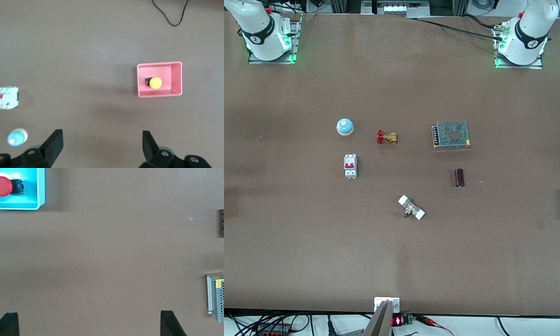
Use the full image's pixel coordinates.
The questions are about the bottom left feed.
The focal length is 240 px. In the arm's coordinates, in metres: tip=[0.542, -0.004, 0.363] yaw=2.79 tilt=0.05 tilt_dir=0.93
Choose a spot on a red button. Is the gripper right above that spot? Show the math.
Red button: at (2, 185)
Spot straight below the gripper: (104, 231)
Error right in the image ≈ -0.183 m
Error up in the image ≈ 0.101 m
Image right, in the arm's axes = (cos(yaw), sin(yaw)) = (cos(2.79), sin(2.79)) = (-0.939, 0.344)
Image up, in the arm's axes = (-sin(yaw), cos(yaw)) = (-0.344, -0.939)
Move = error right × image right + error up × image up = -0.183 × (-0.939, 0.344) + 0.101 × (-0.344, -0.939) = (0.137, -0.158) m
New position = tip + move = (0.542, -0.004) + (0.137, -0.158) = (0.679, -0.162) m
Length of the move = √(0.137² + (-0.158)²) = 0.209 m
Lined up (within 0.02 m)? 0.209 ≥ 0.02, so no
